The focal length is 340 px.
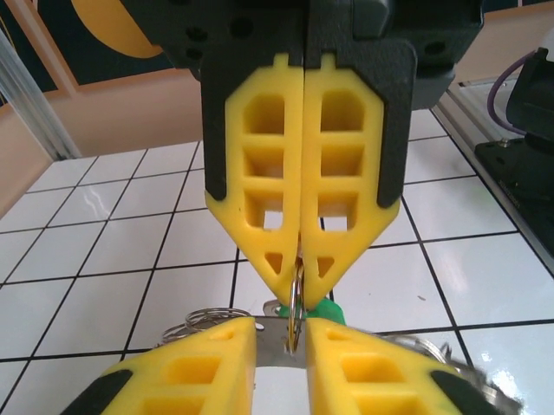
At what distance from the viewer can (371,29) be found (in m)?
0.08

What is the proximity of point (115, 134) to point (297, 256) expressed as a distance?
71.9cm

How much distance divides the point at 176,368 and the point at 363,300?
27.7 cm

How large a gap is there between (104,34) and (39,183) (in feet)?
0.93

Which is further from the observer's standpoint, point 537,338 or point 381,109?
point 537,338

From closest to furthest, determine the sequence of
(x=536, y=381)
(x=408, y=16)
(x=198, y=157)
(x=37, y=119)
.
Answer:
(x=408, y=16) → (x=536, y=381) → (x=198, y=157) → (x=37, y=119)

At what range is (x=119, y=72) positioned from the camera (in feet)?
2.05

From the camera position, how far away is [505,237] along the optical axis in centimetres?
34.9

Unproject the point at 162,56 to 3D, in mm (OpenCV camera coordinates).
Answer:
(-204, -268, 606)

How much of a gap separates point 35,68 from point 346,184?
0.75 m

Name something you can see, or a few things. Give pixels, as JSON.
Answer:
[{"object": "green tag", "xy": [328, 309]}]

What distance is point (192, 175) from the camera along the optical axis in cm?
53.7

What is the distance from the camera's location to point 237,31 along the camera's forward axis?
9.2cm

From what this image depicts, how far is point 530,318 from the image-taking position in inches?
11.12

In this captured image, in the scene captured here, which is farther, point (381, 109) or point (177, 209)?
point (177, 209)

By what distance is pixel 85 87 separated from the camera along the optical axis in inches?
25.38

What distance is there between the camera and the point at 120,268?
408 mm

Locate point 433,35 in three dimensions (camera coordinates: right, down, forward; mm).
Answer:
(48, -53, 105)
